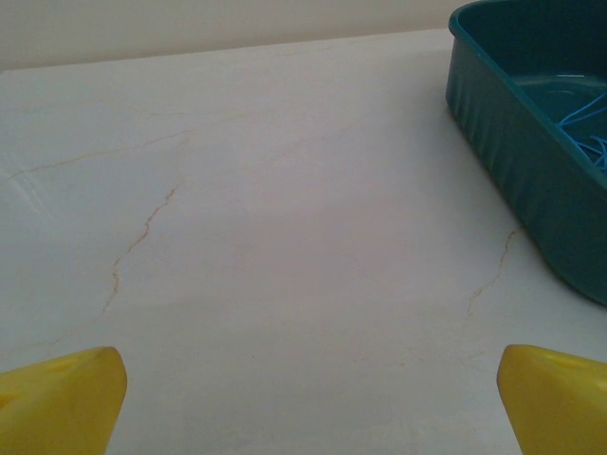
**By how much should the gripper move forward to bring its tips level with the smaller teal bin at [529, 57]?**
26 centimetres.

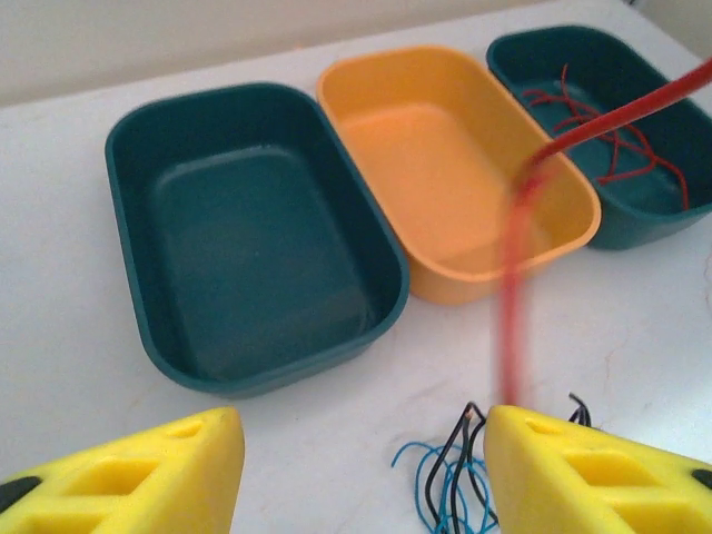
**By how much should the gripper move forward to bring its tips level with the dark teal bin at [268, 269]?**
24 centimetres.

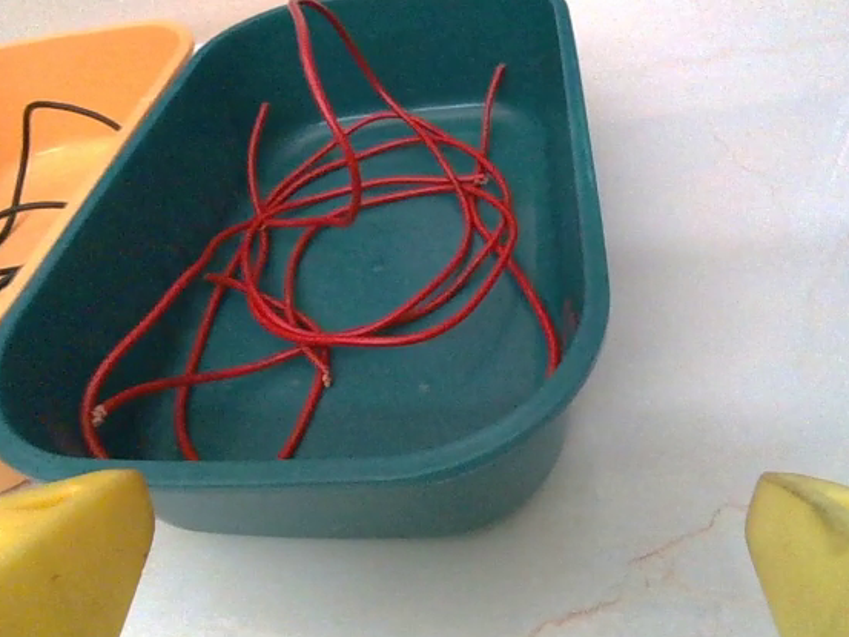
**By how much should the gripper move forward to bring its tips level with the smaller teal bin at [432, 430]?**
8 centimetres.

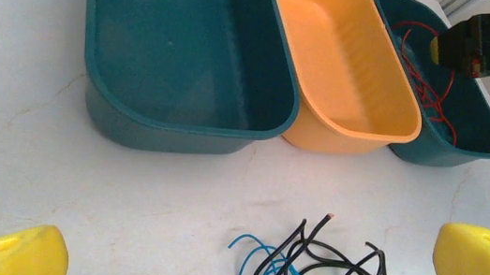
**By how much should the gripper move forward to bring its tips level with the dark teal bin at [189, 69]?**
25 centimetres.

